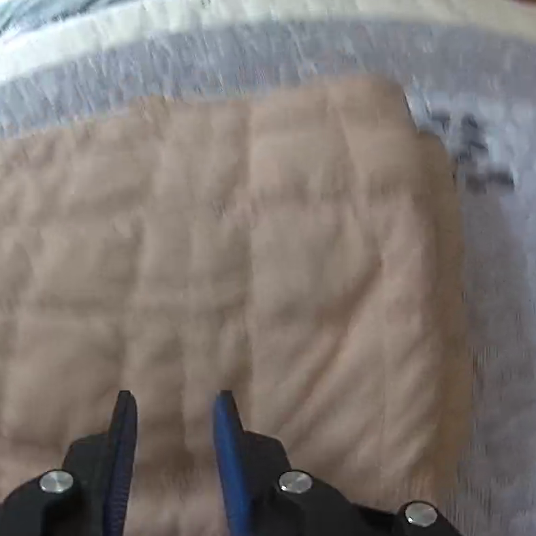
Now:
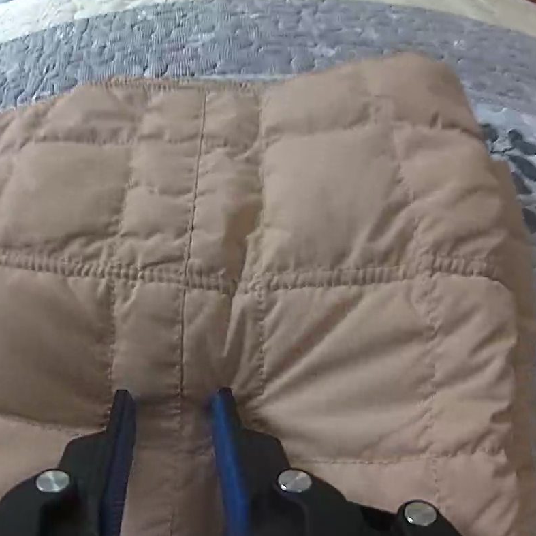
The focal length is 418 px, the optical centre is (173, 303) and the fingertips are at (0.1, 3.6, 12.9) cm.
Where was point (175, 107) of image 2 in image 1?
[188, 120]
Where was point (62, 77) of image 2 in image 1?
[97, 98]
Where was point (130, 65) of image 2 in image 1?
[152, 87]
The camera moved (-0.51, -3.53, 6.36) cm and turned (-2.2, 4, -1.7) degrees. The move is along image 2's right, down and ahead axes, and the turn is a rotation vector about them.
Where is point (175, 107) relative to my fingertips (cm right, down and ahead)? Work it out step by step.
In image 1: (188, 120)
Lens distortion: too large to triangulate
Estimated depth ≈ 16.8 cm
Right of the camera ≈ 0.1 cm
Down from the camera ≈ -8.5 cm
Offset = (right, down, depth) - fingertips = (0.1, -8.5, 16.8) - (0.1, 3.6, 12.9) = (0.0, -12.1, 3.9) cm
Would the fingertips close on that exact spot? no
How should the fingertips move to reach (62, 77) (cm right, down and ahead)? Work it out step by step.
In image 1: (97, 98)
Lens distortion: too large to triangulate
Estimated depth ≈ 27.4 cm
Right of the camera ≈ -8.3 cm
Down from the camera ≈ -17.0 cm
Offset = (right, down, depth) - fingertips = (-8.3, -17.0, 27.4) - (0.1, 3.6, 12.9) = (-8.4, -20.6, 14.5) cm
Would the fingertips close on that exact spot? no
